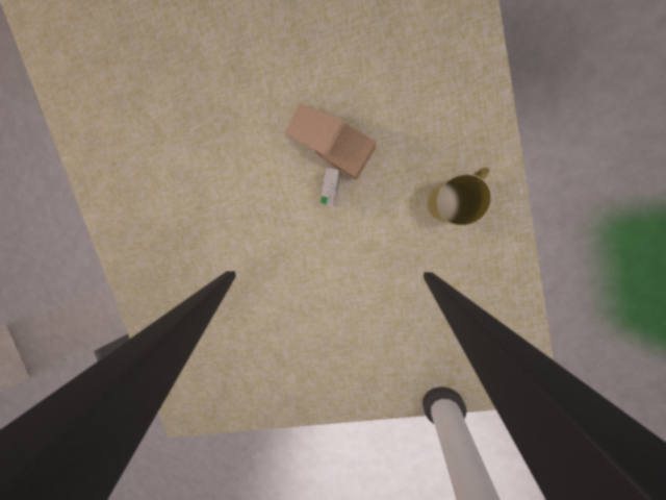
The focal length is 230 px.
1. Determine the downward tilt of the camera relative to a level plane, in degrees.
77
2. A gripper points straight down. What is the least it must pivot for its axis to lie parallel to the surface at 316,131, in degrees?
61
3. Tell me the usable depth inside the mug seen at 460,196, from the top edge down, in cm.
7.8
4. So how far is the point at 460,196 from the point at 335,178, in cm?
24.6
